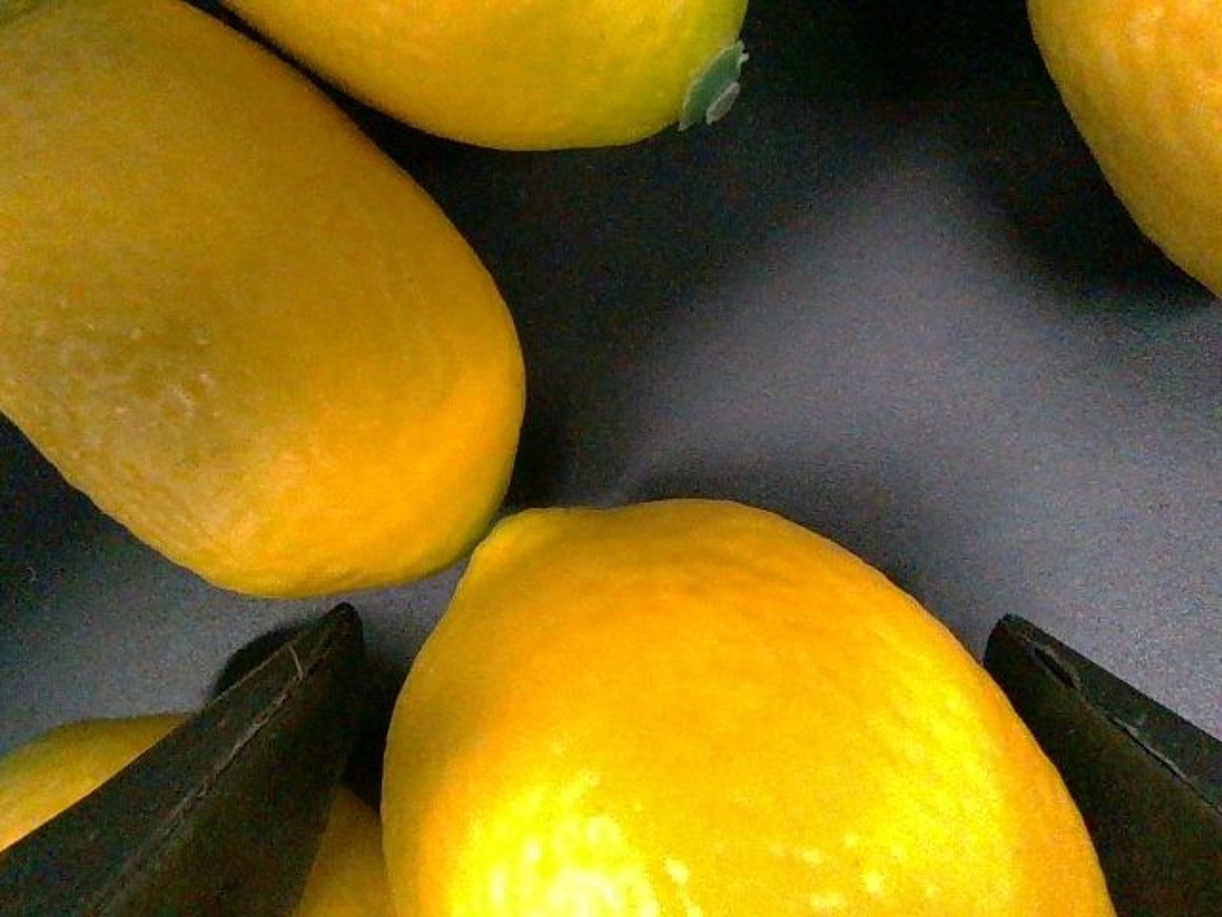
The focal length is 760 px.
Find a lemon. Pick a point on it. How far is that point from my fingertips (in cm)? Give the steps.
Where the fingertips would meet: at (671, 638), depth ≈ 10.0 cm
Lemon: at (260, 352), depth ≈ 7.3 cm
Ahead = object depth - fingertip depth = 7.3 - 10.0 = -2.7 cm
Right of the fingertips ≈ -4.2 cm
Down from the fingertips ≈ -3.4 cm
Distance = sqrt(ahead^2 + right^2 + down^2) = sqrt((-2.7)^2 + (-4.2)^2 + (-3.4)^2) = 6.0 cm
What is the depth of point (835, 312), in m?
0.114
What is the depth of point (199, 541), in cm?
7.7
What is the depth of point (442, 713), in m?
0.071
